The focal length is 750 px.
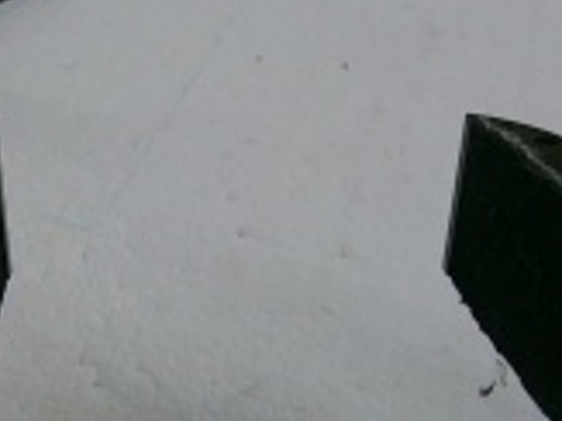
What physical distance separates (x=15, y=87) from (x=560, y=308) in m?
0.172

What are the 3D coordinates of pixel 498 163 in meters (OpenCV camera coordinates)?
(0.027, -0.006, 0.100)

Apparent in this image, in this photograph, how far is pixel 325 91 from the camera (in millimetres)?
218

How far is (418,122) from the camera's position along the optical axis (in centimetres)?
21.1

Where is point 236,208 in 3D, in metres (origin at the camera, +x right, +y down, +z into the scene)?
(-0.012, 0.000, 0.185)

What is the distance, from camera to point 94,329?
0.158 meters

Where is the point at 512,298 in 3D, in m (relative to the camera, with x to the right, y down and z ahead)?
(0.028, 0.011, 0.098)

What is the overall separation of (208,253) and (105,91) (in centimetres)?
6.8

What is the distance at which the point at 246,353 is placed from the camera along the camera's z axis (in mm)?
157

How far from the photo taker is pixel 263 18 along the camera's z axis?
24.2 centimetres

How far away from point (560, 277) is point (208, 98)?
0.464 ft

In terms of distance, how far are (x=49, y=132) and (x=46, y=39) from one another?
4.5cm

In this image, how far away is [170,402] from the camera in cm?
14.8

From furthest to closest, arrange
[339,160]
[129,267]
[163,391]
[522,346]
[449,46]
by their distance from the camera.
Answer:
1. [449,46]
2. [339,160]
3. [129,267]
4. [163,391]
5. [522,346]

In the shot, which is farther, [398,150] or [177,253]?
[398,150]

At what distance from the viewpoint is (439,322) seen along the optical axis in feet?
0.545

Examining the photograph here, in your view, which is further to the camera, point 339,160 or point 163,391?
point 339,160

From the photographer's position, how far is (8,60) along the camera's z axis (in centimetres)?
22.1

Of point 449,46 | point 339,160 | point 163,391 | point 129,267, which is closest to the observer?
point 163,391

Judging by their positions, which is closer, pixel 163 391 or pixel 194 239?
pixel 163 391

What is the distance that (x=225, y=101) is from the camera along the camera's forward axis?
0.698ft

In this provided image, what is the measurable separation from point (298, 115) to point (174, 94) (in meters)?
0.036

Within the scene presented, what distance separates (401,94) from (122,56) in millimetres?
83
